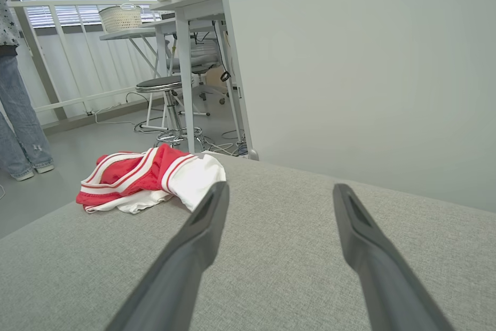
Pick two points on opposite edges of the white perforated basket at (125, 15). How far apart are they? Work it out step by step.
Actual size ≈ 26.4 cm
Endpoints: (101, 21), (140, 13)
Size in pixels = √((140 - 101)² + (21 - 13)²) = 40 px
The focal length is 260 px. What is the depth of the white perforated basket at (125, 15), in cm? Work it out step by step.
Distance = focal length · actual size / size in pixels = 260 · 26.4 / 40 = 171.6 cm
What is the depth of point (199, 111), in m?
2.562
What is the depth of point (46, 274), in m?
0.312
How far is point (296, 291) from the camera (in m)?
0.240
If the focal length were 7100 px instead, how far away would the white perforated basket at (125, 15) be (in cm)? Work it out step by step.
Distance = focal length · actual size / size in pixels = 7100 · 26.4 / 40 = 4686.0 cm
